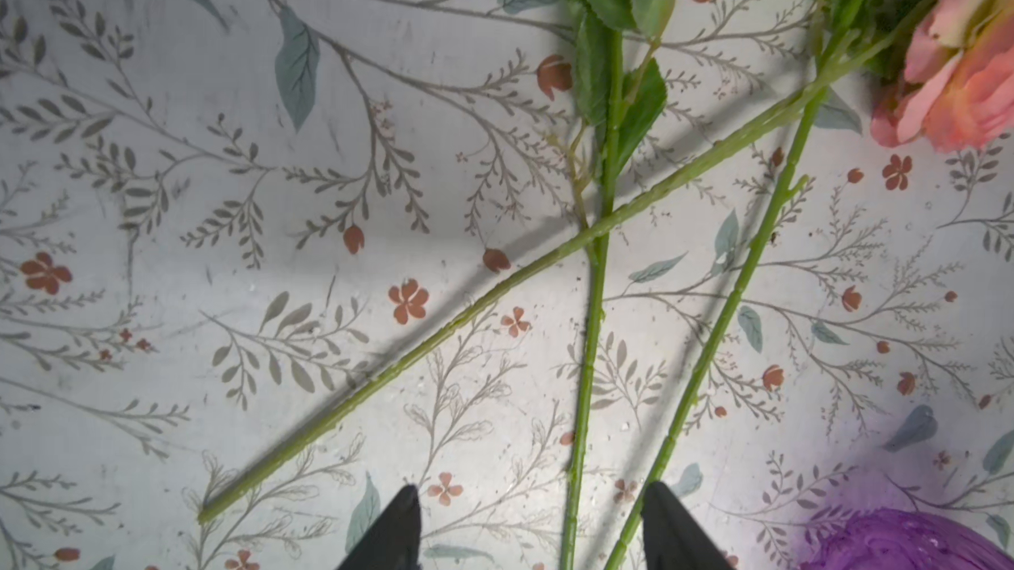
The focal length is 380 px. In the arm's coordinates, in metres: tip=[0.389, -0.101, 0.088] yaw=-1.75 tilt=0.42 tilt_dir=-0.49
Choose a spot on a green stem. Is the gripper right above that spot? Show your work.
Green stem: pixel (782, 112)
Spot straight below the gripper: (505, 398)
Offset right in the picture ≈ 0.116 m
Offset up in the picture ≈ 0.113 m
Picture right, in the arm's axes = (cos(yaw), sin(yaw)) = (cos(-1.75), sin(-1.75)) = (-0.178, -0.984)
Picture up, in the arm's axes = (-sin(yaw), cos(yaw)) = (0.984, -0.178)
Move = offset right · picture right + offset up · picture up = 0.116 · (-0.178, -0.984) + 0.113 · (0.984, -0.178) = (0.091, -0.134) m
Target = tip + move = (0.389, -0.101) + (0.091, -0.134) = (0.480, -0.235) m
Length of the move = √(0.091² + (-0.134)²) = 0.162 m
Lined up (within 0.02 m)? 0.162 ≥ 0.02, so no
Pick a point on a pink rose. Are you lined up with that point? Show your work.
Pink rose: pixel (975, 105)
Spot straight below the gripper: (505, 398)
Offset right in the picture ≈ 0.174 m
Offset up in the picture ≈ 0.110 m
Picture right, in the arm's axes = (cos(yaw), sin(yaw)) = (cos(-1.75), sin(-1.75)) = (-0.178, -0.984)
Picture up, in the arm's axes = (-sin(yaw), cos(yaw)) = (0.984, -0.178)
Move = offset right · picture right + offset up · picture up = 0.174 · (-0.178, -0.984) + 0.110 · (0.984, -0.178) = (0.077, -0.191) m
Target = tip + move = (0.389, -0.101) + (0.077, -0.191) = (0.466, -0.292) m
Length of the move = √(0.077² + (-0.191)²) = 0.206 m
Lined up (within 0.02 m)? 0.206 ≥ 0.02, so no
